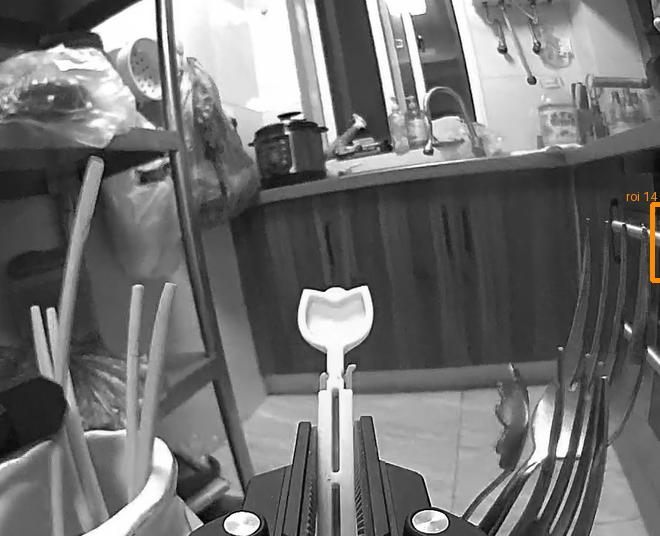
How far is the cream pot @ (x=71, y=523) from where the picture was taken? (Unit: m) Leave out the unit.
0.12
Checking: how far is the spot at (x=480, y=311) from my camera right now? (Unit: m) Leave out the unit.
1.47
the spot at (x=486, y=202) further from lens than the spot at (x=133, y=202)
Yes
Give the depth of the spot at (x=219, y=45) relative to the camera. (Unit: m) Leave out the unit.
1.72
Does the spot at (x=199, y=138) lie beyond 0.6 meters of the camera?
Yes
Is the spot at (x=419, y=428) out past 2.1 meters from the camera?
No
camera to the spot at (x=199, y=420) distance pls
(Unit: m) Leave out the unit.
1.25
